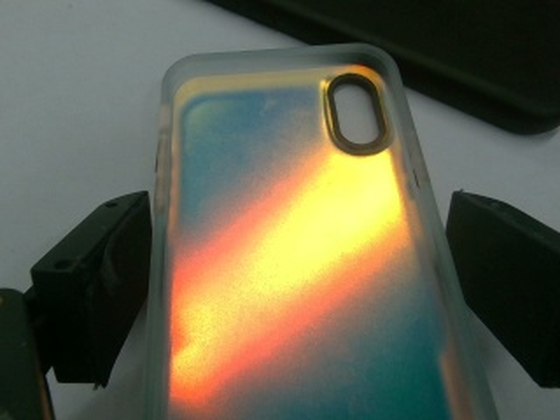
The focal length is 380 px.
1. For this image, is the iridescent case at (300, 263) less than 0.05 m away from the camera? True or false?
False
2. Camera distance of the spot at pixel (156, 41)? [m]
0.136 m
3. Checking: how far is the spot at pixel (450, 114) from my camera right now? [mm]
126 mm
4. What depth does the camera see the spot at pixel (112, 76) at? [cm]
12.9 cm
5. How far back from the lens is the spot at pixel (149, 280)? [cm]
8.5 cm
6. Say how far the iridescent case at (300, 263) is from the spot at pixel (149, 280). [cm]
3.4 cm
